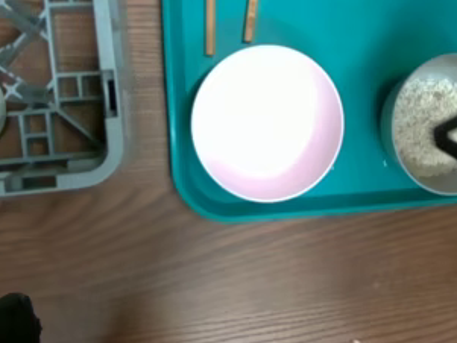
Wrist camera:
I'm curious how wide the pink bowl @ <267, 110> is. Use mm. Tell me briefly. From the image, the width of the pink bowl @ <267, 110> is estimated at 118 millimetres.
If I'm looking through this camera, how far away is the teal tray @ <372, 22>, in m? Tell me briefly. From the lens, the teal tray @ <372, 22> is about 0.443 metres away.
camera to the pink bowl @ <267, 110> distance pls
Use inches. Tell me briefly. The distance from the camera to the pink bowl @ <267, 110> is 16.0 inches.
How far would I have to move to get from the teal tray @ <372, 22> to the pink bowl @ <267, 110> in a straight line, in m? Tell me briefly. The estimated distance from the pink bowl @ <267, 110> to the teal tray @ <372, 22> is 0.130 metres.
